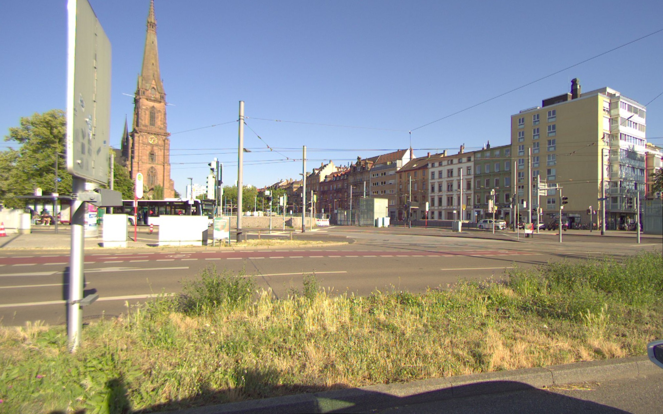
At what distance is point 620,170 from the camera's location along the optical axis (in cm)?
6105

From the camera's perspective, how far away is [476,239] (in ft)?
75.3

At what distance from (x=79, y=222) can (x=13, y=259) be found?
9.26 m

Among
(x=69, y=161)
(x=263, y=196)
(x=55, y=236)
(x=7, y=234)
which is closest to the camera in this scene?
(x=69, y=161)

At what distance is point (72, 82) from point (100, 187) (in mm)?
932

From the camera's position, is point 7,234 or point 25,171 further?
point 25,171

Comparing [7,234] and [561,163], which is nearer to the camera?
[7,234]

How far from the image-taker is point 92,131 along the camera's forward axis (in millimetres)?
3522

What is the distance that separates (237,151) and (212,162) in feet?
11.1

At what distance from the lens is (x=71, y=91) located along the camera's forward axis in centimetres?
291

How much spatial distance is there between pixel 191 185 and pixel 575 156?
64.2 m

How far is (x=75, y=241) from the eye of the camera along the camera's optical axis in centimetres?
331

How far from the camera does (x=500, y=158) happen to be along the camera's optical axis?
2917 inches

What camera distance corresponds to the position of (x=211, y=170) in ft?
67.6

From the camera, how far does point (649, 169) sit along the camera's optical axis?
68786 mm

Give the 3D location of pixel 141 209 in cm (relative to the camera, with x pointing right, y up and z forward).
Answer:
(-2132, 1, 3756)

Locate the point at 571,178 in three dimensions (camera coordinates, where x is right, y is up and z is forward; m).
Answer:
(43.05, 5.33, 61.56)

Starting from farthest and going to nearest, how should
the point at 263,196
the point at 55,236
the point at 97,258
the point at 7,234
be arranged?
the point at 263,196, the point at 7,234, the point at 55,236, the point at 97,258

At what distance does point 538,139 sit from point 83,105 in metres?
77.6

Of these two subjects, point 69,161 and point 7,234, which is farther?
point 7,234

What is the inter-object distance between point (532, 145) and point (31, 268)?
77494 millimetres

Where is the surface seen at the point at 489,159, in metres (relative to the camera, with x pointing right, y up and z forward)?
(34.95, 10.74, 76.20)

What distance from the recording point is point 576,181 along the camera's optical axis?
61.3 m
